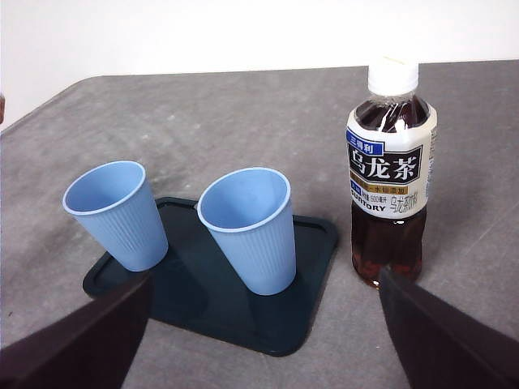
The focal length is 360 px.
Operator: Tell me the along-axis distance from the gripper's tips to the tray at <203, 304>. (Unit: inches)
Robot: That'd be 7.7 inches.
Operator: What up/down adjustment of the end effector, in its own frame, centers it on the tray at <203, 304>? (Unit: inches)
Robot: Move 6.4 inches down.
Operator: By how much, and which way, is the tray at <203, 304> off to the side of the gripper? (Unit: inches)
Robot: For the tray at <203, 304>: 2.5 inches left.
